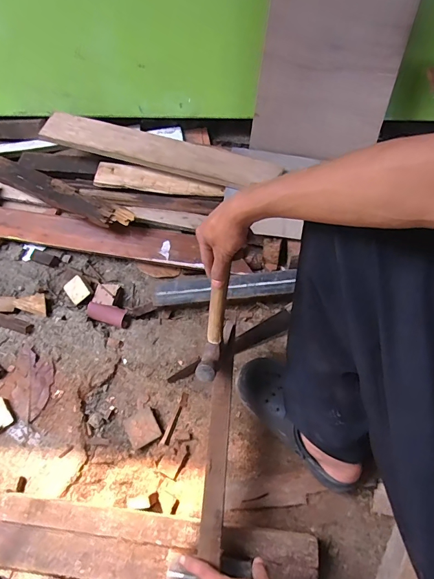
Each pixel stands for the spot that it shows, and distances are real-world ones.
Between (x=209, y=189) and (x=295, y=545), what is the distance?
2.463 feet

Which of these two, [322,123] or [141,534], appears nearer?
[141,534]

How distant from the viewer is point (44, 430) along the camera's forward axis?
2.507 ft

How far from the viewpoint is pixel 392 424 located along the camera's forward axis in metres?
0.410

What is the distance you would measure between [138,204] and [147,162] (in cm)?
11.9

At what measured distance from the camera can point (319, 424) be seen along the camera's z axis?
624 mm

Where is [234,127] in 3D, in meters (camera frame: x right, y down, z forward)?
(0.049, -0.464, 1.089)

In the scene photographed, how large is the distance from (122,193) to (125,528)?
0.703 m

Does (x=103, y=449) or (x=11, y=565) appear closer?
(x=11, y=565)

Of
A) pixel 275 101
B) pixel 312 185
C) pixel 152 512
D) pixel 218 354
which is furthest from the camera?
pixel 275 101

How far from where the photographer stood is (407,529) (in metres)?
0.408

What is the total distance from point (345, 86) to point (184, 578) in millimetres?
1081

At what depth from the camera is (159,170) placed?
964 millimetres

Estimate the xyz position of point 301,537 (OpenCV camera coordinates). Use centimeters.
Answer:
(13.9, 41.1, 66.2)

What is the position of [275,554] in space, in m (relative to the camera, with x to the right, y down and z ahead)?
(0.093, 0.419, 0.631)

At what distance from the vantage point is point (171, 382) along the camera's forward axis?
807 mm

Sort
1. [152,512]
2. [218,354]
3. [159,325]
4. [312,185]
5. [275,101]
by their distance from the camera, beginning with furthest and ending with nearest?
[275,101] > [159,325] > [152,512] > [218,354] > [312,185]

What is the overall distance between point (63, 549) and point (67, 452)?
0.522 feet

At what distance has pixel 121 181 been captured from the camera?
0.960 metres

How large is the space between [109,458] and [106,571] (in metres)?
0.181

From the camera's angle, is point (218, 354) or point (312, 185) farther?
point (218, 354)

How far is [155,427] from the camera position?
76.3cm

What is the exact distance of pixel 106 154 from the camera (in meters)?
0.957
